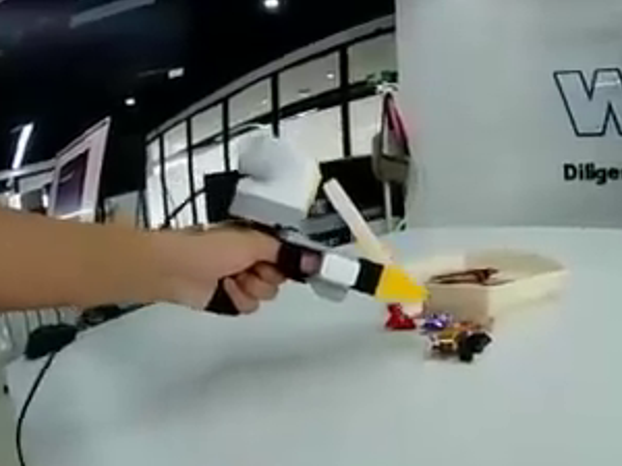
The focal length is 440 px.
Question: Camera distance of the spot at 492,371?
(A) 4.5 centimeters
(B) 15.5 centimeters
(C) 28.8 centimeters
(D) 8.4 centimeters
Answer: C

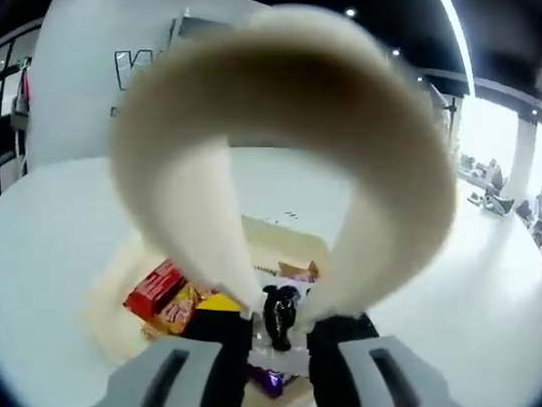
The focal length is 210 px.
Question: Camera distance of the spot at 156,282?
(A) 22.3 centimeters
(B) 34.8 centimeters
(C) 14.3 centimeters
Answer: C

